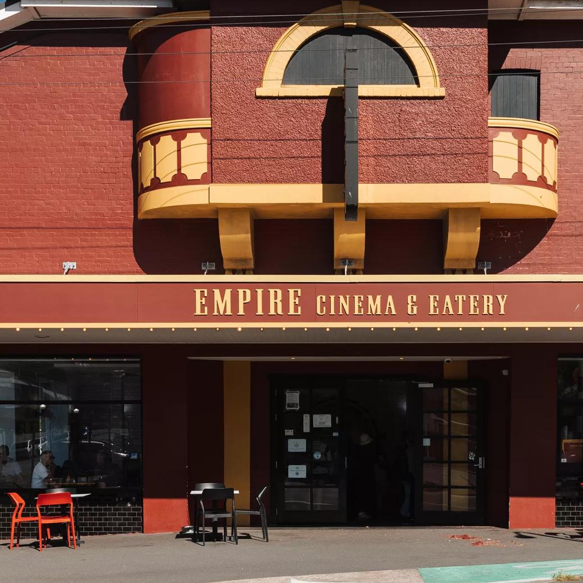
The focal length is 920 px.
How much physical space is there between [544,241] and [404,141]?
323 centimetres

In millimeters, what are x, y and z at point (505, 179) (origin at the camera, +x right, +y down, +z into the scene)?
(3566, -1874, 15227)

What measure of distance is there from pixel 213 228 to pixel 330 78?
3269mm

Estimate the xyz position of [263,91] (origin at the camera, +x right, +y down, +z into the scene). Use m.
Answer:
(-0.47, -3.32, 15.18)

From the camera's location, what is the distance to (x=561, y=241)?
53.0ft

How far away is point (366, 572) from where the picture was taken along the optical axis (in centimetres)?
1260

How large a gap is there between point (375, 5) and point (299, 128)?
2.51 m

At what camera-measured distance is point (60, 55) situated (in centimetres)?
1637

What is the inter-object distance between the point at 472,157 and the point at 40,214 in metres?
7.51

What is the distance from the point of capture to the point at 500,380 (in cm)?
1634

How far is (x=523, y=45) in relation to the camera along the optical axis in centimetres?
1619

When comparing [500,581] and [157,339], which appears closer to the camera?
[500,581]

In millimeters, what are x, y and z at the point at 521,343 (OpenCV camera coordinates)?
(3929, 891, 15728)

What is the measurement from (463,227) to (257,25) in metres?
4.84

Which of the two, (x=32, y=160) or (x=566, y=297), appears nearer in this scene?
(x=566, y=297)

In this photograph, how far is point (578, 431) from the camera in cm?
1596

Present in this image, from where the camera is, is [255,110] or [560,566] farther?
[255,110]

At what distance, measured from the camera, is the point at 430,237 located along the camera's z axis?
52.8ft

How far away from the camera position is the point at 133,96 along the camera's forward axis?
16.3 metres

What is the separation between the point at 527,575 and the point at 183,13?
10297mm

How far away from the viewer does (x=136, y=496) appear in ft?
52.5
